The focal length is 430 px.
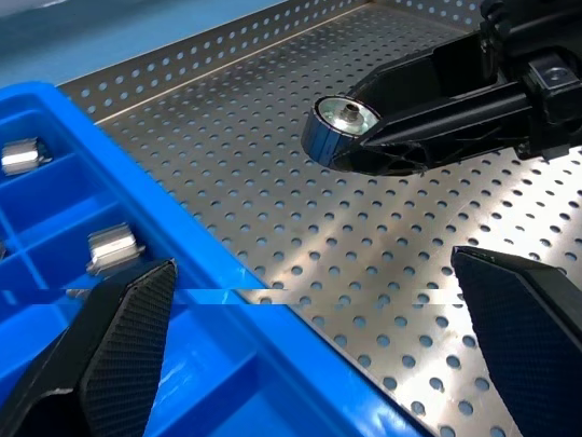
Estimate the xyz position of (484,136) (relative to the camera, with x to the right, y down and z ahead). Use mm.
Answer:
(68, -29, 152)

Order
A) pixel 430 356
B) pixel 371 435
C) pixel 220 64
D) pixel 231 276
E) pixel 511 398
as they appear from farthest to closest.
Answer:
1. pixel 220 64
2. pixel 430 356
3. pixel 231 276
4. pixel 371 435
5. pixel 511 398

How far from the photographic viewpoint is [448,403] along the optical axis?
0.633 feet

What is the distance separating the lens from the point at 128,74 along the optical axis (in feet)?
1.12

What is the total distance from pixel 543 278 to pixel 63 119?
245mm

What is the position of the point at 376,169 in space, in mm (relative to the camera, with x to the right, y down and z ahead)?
(34, -19, 170)

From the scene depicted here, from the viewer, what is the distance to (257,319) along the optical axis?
153 millimetres

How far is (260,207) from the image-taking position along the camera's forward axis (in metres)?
0.27

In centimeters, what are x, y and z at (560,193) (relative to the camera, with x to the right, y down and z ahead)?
(17.8, -1.6, 28.6)

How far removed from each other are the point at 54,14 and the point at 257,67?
289mm

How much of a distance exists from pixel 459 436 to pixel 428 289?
7.2cm

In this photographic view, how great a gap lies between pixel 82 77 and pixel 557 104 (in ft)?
1.03

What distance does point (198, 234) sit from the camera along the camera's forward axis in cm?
18.0

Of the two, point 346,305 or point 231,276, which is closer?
point 231,276

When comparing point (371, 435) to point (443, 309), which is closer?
point (371, 435)

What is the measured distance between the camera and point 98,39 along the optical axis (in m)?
0.44

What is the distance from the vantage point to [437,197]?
0.911ft

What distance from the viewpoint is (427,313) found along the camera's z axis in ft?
0.73

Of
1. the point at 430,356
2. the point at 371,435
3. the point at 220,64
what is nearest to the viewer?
the point at 371,435

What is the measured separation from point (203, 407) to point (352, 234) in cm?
13.3

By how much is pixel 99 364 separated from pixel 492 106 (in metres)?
0.14

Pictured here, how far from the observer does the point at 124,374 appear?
0.239 ft

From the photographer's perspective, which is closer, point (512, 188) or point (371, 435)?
point (371, 435)
